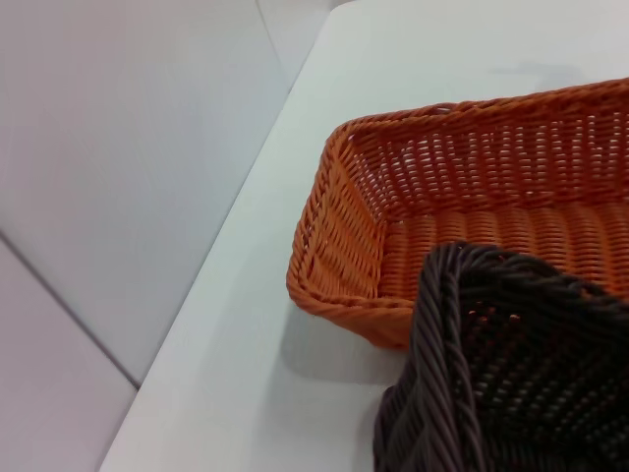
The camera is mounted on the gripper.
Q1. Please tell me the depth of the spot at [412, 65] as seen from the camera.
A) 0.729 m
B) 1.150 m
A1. A) 0.729 m

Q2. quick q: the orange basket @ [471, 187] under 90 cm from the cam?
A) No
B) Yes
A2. B) Yes

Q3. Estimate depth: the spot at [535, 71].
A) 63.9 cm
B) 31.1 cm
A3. A) 63.9 cm

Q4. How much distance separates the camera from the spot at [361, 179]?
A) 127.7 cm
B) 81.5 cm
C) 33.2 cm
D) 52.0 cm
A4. D) 52.0 cm

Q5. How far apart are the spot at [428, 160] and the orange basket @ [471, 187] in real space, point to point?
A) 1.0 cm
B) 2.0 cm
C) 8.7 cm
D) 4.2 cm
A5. D) 4.2 cm

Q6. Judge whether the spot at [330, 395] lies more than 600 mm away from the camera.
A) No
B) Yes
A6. A) No

